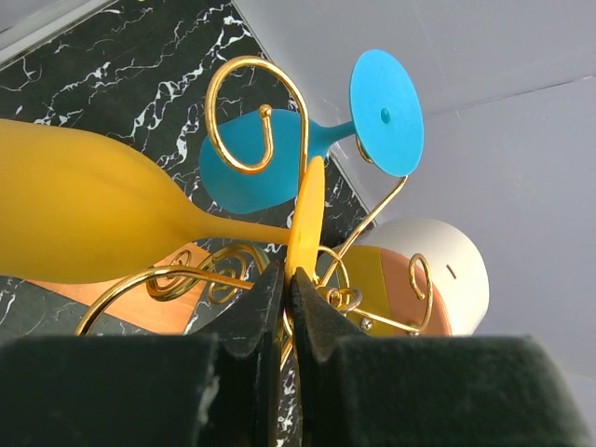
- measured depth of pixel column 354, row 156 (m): 0.717
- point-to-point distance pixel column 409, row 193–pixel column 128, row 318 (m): 0.548
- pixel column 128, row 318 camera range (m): 0.422
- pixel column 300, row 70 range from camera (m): 0.624
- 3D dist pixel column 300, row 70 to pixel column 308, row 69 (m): 0.016
